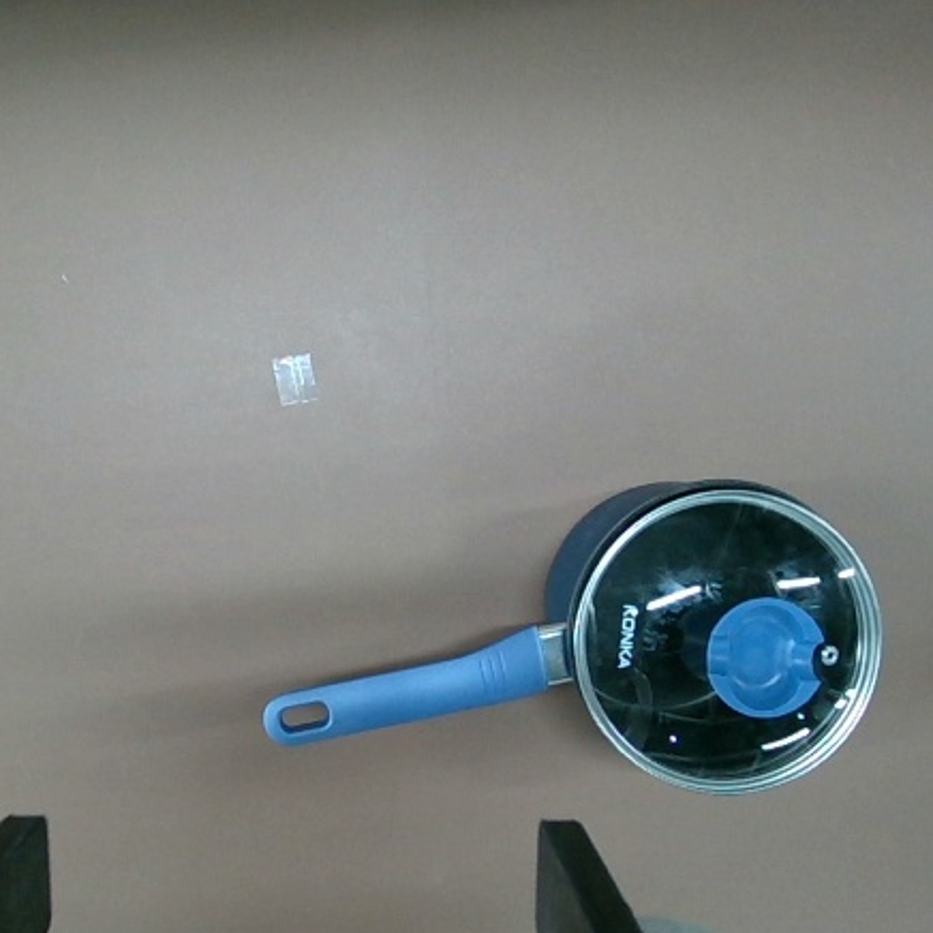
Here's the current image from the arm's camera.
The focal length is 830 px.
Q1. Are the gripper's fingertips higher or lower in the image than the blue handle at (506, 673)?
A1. lower

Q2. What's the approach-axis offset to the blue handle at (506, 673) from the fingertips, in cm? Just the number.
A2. 29.6

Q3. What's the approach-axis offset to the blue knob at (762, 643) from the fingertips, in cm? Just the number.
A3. 25.4

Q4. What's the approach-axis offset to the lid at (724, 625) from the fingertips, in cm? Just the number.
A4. 25.7

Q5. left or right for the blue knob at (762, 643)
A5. right

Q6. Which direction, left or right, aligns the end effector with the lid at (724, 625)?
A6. right

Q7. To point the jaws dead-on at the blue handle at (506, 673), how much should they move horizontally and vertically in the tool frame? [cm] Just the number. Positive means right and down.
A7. [9.7, 4.7]

